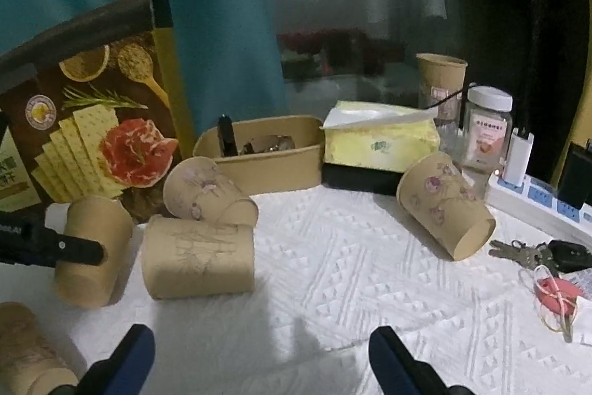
**Question:** Edge to edge, how wide is the plain brown paper cup at pixel 187,257? No need to be exact. Tell me briefly.
**Answer:** About 6 cm across.

**Question:** What's the overall length of the plain brown paper cup at pixel 187,257? No need to be exact. Tell me briefly.
**Answer:** Looks like 8 cm.

**Question:** How far away from the viewer does the printed brown cup at pixel 11,346 sit? No need to be exact. Answer in a sentence.
**Answer:** The camera is 17 cm from the printed brown cup at pixel 11,346.

**Question:** For the log: distance between the plain brown paper cup at pixel 187,257 and the printed brown cup at pixel 11,346? No need to be exact. Tell me briefly.
**Answer:** 16 cm or so.

